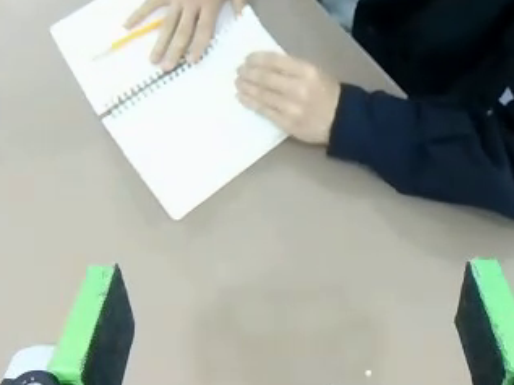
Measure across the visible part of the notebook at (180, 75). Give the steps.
Real size ≈ 20.9 cm
Endpoints: (107, 128), (258, 21)
Apparent size = √((258 - 107)² + (128 - 21)²) = 185 px
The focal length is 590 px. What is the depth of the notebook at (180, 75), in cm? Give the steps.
Distance = focal length × real size / apparent size = 590 × 20.9 / 185 = 66.7 cm
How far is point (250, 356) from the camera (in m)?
0.540
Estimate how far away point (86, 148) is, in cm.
59.5
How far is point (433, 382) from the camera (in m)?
0.548
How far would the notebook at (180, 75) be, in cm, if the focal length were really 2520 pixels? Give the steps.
Distance = focal length × real size / apparent size = 2520 × 20.9 / 185 = 284.7 cm
